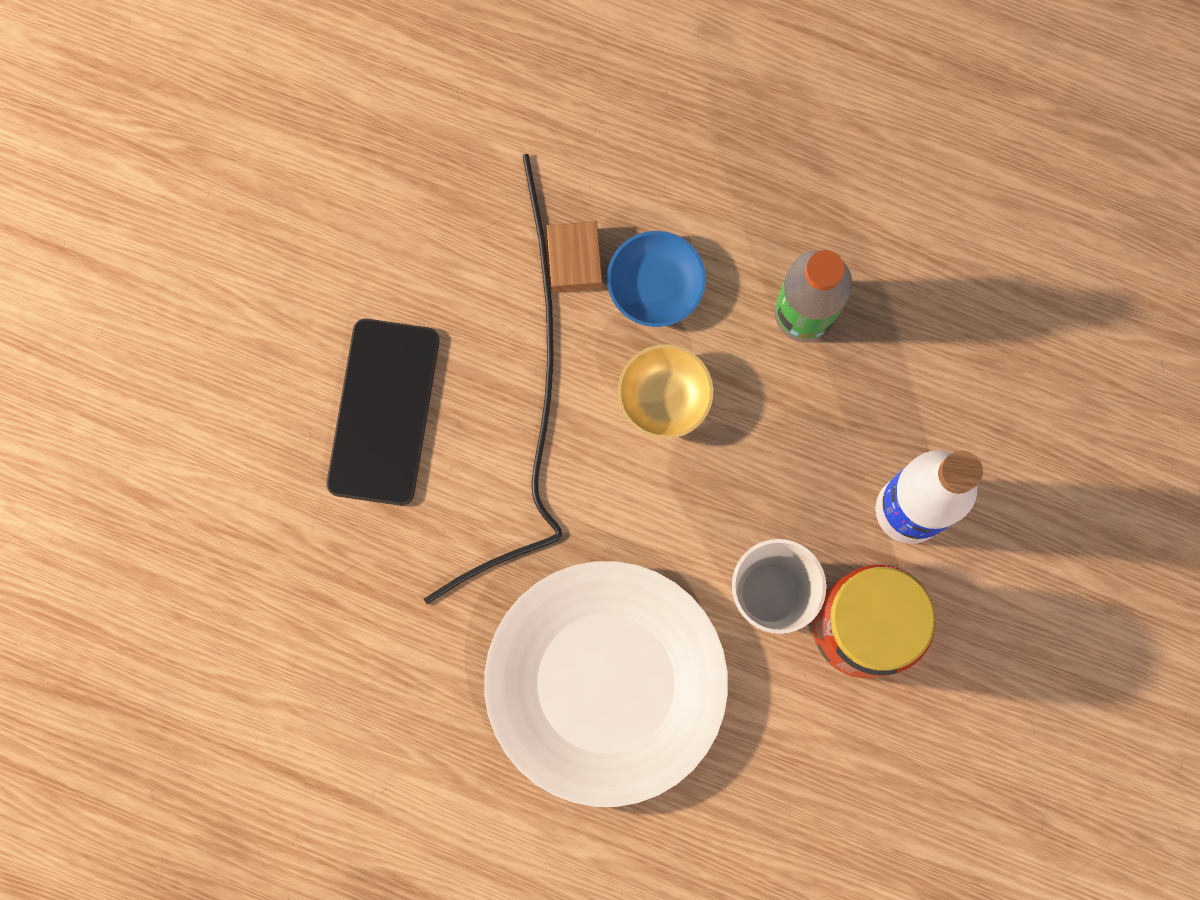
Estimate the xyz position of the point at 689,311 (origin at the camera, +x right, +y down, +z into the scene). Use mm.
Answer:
(78, -121, 1528)

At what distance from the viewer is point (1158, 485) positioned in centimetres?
152.0

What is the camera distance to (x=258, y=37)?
159.1cm

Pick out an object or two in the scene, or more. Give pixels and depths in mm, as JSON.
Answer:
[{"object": "bowl", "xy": [665, 391], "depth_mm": 1532}, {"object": "jar", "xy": [875, 622], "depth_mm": 1390}]

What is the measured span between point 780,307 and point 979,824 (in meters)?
0.47

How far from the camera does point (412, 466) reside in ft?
4.98

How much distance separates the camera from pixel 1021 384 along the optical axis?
1535mm

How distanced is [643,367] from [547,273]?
4.77 inches

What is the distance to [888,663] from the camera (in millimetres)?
1385

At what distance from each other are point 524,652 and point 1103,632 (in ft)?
1.63

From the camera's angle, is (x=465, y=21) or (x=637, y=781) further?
(x=465, y=21)

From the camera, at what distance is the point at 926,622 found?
54.71 inches

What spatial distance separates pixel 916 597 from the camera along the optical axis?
4.570ft

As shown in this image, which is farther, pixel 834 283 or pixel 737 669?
pixel 737 669

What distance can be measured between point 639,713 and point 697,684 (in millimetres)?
55

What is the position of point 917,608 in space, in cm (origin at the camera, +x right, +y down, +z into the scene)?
(25.3, 12.6, 139.2)

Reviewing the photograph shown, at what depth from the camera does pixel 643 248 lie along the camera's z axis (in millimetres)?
1548
